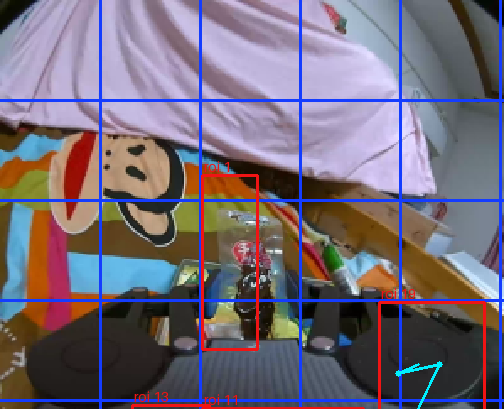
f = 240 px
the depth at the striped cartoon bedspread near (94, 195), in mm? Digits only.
345
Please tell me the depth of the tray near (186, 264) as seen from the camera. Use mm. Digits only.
385
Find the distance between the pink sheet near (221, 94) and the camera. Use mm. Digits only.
516
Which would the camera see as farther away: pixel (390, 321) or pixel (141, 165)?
pixel (141, 165)
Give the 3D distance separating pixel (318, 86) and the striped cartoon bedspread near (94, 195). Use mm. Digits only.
586
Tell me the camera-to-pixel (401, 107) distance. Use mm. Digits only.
637
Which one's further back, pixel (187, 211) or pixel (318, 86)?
pixel (318, 86)
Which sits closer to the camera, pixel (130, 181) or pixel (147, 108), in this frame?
pixel (130, 181)
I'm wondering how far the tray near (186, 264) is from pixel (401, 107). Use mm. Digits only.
831
